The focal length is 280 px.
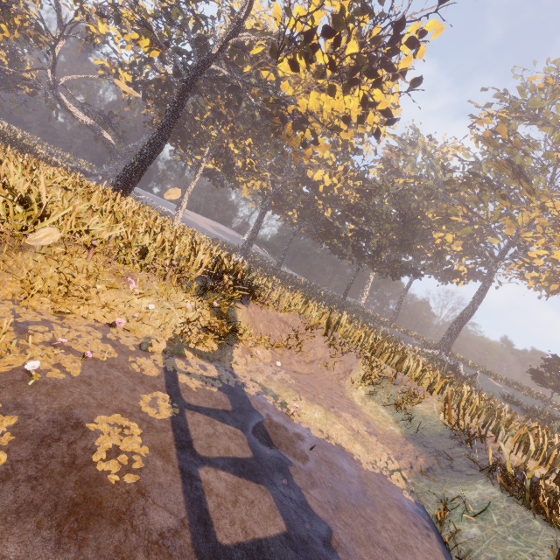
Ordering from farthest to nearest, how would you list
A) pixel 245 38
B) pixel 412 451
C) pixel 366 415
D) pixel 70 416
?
pixel 245 38
pixel 366 415
pixel 412 451
pixel 70 416

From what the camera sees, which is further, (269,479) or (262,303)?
(262,303)

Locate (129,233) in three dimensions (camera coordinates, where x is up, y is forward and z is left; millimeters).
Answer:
(1677, 10031, 5376)

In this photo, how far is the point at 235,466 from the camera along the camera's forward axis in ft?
14.2

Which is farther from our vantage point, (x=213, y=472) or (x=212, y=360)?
(x=212, y=360)

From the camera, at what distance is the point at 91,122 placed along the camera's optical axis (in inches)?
1655

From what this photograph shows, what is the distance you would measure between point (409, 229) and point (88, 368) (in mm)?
37716

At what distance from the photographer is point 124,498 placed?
301 centimetres

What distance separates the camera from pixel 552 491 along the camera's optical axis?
6.02 metres

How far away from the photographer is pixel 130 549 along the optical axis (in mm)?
2605

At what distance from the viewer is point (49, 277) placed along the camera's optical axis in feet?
20.1

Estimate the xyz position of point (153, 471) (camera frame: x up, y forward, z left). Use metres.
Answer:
(-2.39, 3.50, 1.58)

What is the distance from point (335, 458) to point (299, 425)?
1.05 m

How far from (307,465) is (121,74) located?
51.6 metres

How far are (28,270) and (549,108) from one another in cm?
4605

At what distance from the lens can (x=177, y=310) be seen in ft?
25.3

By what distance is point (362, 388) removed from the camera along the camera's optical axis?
10508mm

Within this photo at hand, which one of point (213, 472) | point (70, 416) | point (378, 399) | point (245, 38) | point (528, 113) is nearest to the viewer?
point (70, 416)

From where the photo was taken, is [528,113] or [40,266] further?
[528,113]

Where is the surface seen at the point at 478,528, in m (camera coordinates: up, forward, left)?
(-4.83, 5.45, -3.86)

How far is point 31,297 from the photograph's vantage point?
5574 millimetres

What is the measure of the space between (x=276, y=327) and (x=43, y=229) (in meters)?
8.87

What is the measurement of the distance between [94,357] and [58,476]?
99.5 inches
